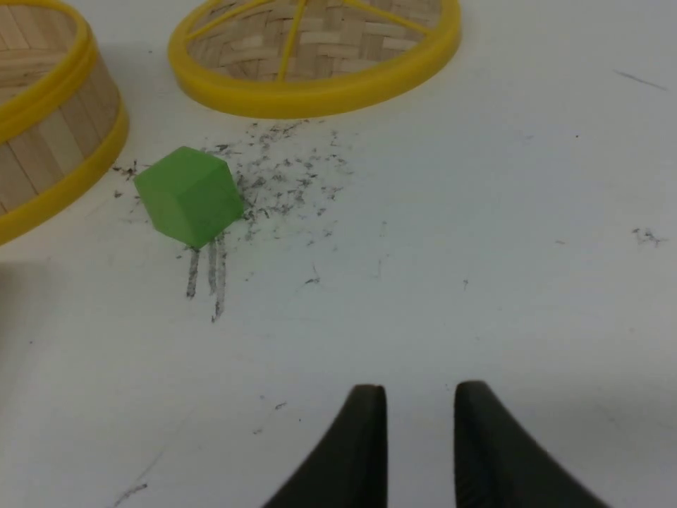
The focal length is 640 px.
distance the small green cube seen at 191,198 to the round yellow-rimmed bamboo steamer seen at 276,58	15 cm
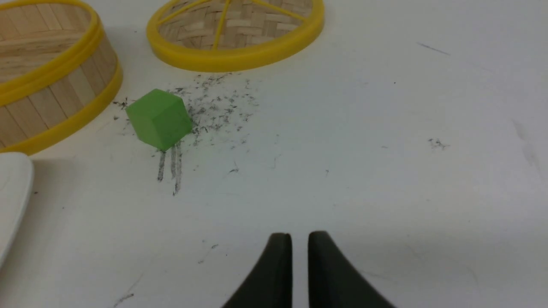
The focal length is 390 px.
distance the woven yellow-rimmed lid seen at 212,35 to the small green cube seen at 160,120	15 cm
